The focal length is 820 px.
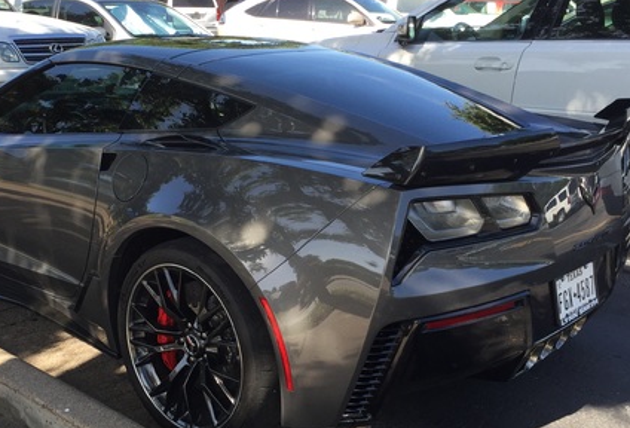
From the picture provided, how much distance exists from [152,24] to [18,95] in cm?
853

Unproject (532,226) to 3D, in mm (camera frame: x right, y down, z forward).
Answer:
(736, 43, 2832)

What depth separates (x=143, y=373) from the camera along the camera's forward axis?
125 inches

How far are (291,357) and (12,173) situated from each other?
176 centimetres

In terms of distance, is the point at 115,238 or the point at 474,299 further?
the point at 115,238

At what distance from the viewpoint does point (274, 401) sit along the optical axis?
283cm

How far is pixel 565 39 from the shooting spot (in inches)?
225

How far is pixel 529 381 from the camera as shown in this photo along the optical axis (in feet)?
12.3

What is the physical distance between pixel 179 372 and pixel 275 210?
800 mm

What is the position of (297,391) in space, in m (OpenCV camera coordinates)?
(-0.06, 0.58, 2.68)

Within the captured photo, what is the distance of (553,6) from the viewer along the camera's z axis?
19.1 feet

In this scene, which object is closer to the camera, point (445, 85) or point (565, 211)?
point (565, 211)

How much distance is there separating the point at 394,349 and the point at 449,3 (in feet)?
14.2

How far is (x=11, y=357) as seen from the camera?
3478 millimetres

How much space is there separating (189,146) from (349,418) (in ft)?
3.80

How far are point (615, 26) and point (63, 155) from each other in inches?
152

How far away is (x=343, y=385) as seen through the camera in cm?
262

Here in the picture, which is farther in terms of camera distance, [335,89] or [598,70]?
[598,70]

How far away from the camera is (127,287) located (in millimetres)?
3136

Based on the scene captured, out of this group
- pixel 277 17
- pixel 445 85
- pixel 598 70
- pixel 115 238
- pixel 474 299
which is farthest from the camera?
pixel 277 17

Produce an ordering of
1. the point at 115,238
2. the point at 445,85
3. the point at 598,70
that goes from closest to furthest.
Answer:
the point at 115,238 → the point at 445,85 → the point at 598,70

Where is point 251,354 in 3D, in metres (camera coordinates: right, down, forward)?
(-0.21, 0.47, 2.74)

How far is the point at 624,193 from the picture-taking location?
134 inches
